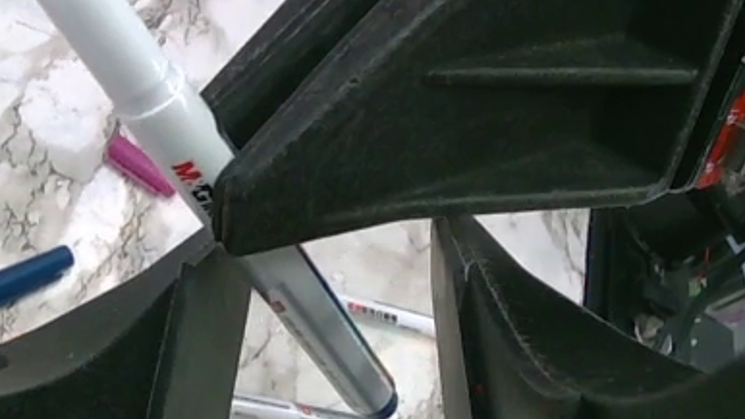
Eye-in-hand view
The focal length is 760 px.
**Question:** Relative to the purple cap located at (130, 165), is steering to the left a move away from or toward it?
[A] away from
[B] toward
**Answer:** [B]

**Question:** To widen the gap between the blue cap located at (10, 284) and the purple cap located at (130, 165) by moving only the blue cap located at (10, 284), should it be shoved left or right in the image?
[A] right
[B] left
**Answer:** [B]

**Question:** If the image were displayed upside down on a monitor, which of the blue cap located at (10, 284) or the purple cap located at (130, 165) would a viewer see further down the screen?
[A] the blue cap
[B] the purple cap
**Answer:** [B]

